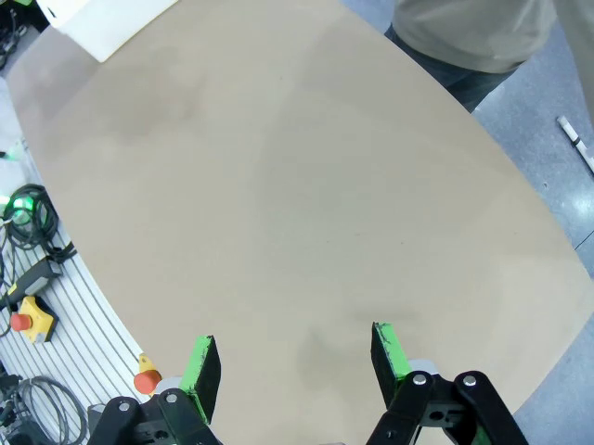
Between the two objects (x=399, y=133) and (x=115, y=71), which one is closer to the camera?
(x=399, y=133)

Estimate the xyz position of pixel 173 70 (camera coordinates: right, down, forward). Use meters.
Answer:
(-0.203, -0.265, 0.489)

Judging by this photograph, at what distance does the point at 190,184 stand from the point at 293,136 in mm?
161

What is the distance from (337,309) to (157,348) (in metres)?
0.26

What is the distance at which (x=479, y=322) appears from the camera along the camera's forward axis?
409 mm

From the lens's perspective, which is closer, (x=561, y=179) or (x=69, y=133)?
(x=69, y=133)

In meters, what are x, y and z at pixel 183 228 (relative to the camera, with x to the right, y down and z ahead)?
(-0.157, -0.004, 0.453)

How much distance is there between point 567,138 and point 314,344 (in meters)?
1.75

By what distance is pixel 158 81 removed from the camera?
0.49m

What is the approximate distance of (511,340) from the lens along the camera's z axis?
0.40 meters

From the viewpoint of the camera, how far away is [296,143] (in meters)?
0.46

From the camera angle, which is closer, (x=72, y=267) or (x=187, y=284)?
(x=187, y=284)

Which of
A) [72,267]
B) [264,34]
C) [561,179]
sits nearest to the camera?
[264,34]

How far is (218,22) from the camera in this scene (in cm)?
49.6

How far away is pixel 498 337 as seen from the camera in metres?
0.40

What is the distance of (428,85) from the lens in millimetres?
455

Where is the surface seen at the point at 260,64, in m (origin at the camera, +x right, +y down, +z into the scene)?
(-0.055, -0.259, 0.477)

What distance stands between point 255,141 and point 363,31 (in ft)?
0.85

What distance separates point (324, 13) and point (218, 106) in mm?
242

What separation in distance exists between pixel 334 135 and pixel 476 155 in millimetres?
213

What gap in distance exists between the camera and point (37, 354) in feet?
1.93

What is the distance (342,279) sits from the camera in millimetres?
430

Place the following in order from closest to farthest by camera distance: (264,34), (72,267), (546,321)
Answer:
(546,321) < (264,34) < (72,267)
